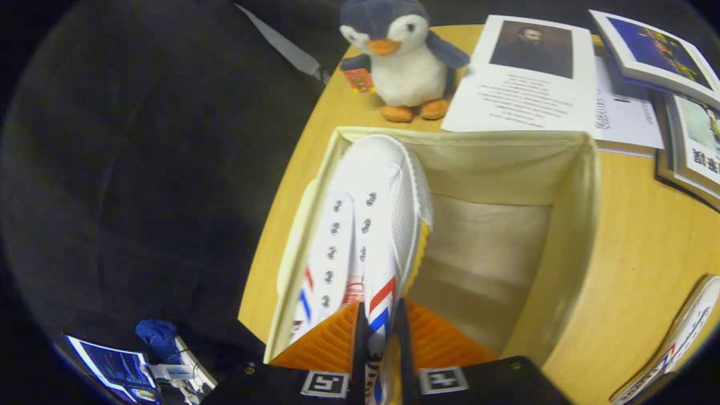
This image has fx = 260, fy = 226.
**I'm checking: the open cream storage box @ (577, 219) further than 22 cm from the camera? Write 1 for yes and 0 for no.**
0

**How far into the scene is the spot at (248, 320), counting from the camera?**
49.5 cm.

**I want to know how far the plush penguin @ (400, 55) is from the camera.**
27.2 cm.

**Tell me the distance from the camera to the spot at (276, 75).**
82.7 cm.

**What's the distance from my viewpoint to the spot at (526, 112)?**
23.0 cm.

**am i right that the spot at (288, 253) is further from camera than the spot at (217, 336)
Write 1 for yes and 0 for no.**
0

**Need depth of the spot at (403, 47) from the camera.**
25.0 cm.

